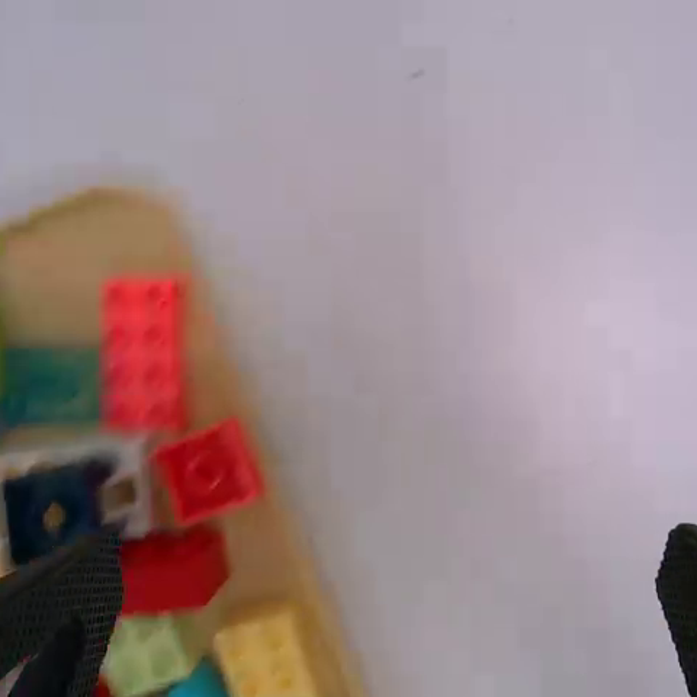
Operator: Move the jaws to point at the yellow block at 265,657: how far each way, in cm?
Robot: Left: 5.0 centimeters and down: 13.2 centimeters
Operator: How far in front of the end effector tip, along its axis, is the red block at 144,352, in cm?
Robot: Around 13.6 centimeters
Operator: Sideways, where's the red block at 144,352 compared to the fingertips, in cm?
Robot: Left: 10.0 centimeters
Operator: Along the tool's pointing axis, how far past the tip is the yellow block at 265,657, in cm?
Robot: Around 7.6 centimeters
